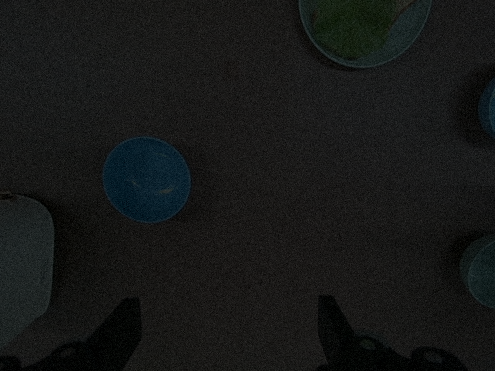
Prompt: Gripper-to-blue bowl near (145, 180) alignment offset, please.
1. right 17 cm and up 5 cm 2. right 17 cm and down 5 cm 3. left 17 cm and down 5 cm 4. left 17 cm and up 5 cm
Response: 4

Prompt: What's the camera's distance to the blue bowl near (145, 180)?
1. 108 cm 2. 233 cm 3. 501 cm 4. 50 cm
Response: 4

